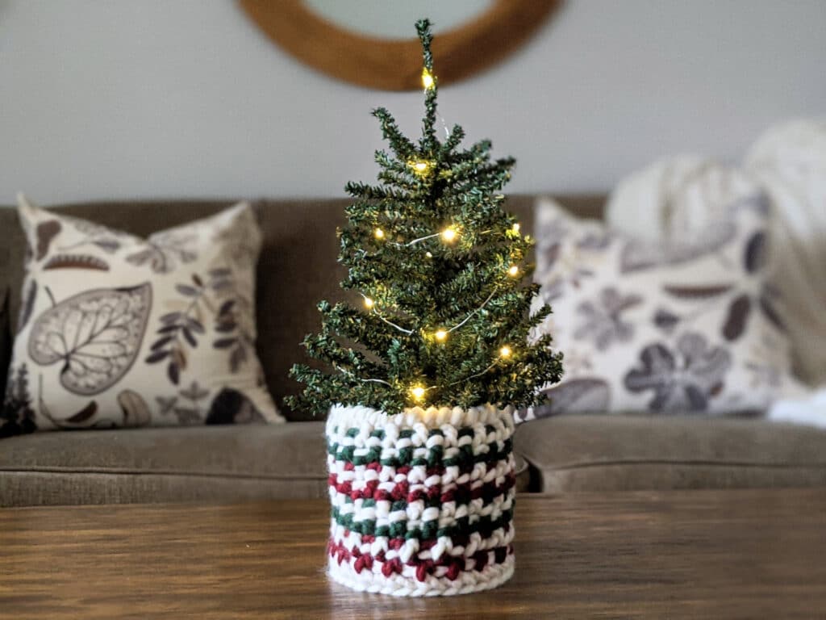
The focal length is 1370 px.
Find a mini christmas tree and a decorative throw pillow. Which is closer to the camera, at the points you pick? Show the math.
Mini christmas tree: at (431, 284), depth ~ 107.4 cm
Decorative throw pillow: at (661, 316), depth ~ 215.7 cm
Depths: 107.4 < 215.7
Answer: mini christmas tree
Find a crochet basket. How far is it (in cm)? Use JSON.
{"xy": [420, 500], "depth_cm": 102.8}
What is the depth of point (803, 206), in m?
2.462
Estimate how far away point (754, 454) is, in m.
1.792
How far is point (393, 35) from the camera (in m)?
2.598
